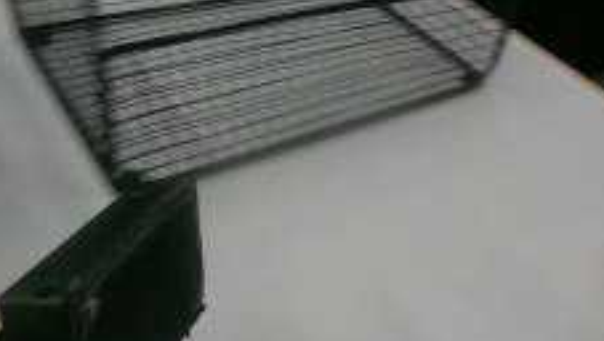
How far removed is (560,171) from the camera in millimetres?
417

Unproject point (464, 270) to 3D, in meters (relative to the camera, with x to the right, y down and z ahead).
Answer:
(0.097, 0.060, 0.336)

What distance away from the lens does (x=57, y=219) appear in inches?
13.31

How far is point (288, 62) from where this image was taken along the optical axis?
1.583 ft

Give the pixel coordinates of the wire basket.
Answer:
(254, 38)

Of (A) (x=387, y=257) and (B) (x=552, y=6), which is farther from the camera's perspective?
(B) (x=552, y=6)

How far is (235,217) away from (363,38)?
24.9 centimetres

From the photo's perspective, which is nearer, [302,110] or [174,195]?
[174,195]

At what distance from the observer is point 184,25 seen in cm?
51.0

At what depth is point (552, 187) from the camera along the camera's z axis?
402 millimetres

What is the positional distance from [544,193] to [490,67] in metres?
0.147

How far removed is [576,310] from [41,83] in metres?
0.385

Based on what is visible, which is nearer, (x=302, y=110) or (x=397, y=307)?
(x=397, y=307)

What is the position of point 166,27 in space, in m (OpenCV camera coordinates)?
(-0.111, -0.118, 0.501)

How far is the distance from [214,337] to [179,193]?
0.220 metres

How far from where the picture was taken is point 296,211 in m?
0.360

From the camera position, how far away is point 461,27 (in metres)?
0.569

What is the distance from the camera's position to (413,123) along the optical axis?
1.451 ft
